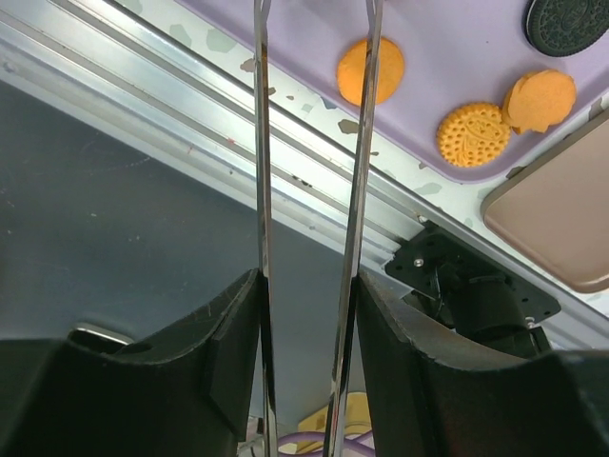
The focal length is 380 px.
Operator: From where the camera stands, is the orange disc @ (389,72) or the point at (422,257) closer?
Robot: It looks like the orange disc @ (389,72) is nearer.
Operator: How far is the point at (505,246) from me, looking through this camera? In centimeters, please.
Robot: Looks like 34.8 centimeters.
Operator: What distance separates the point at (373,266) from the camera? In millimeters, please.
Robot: Roughly 368 millimeters.
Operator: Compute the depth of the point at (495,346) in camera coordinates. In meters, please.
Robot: I'd estimate 0.298 meters.
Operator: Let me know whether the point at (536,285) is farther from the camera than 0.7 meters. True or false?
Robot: False
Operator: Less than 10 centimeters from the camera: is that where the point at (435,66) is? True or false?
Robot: False
